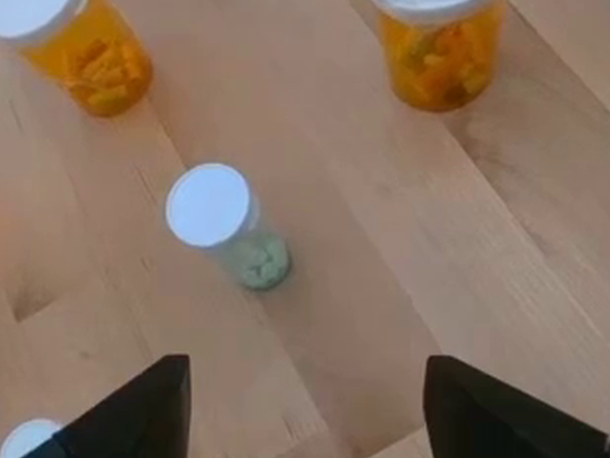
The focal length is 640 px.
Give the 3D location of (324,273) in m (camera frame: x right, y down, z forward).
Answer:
(0.007, 0.017, 0.238)

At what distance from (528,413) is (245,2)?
24.1 centimetres

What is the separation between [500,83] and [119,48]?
0.488 feet

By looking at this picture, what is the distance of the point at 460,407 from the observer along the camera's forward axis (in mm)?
89

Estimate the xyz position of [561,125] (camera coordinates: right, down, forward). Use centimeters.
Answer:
(9.0, -3.6, 23.7)

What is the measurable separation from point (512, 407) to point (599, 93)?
186 mm

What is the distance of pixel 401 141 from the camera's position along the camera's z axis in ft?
0.813

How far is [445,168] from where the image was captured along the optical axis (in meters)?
0.241

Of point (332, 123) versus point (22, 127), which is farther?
point (22, 127)

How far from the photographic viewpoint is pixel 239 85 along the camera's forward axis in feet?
0.887

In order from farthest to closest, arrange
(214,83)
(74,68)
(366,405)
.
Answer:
1. (214,83)
2. (74,68)
3. (366,405)

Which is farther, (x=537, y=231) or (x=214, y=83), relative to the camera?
(x=214, y=83)

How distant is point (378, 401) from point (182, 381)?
0.458 feet

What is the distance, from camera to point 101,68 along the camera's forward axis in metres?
0.256

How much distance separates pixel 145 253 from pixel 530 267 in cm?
14.4

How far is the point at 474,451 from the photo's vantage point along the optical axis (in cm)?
8.6

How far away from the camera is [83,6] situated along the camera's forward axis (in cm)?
22.7

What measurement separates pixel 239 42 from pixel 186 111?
38 mm

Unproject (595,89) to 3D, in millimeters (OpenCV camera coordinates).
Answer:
(102, -49, 239)

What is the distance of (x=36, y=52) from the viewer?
233 mm

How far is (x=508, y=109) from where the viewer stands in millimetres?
243

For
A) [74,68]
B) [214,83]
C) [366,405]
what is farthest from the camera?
[214,83]
